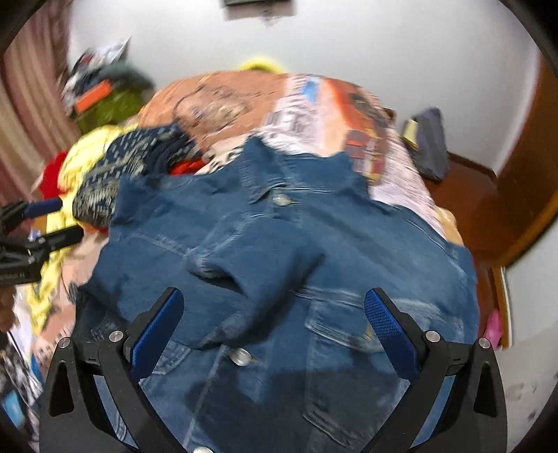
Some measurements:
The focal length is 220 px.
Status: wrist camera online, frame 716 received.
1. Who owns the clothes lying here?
Can't tell from the photo
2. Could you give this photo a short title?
Denim clothing among patterned fabrics
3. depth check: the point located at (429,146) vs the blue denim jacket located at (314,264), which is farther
The point located at (429,146).
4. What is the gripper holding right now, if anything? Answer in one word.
Nothing
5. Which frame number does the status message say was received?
Frame 716
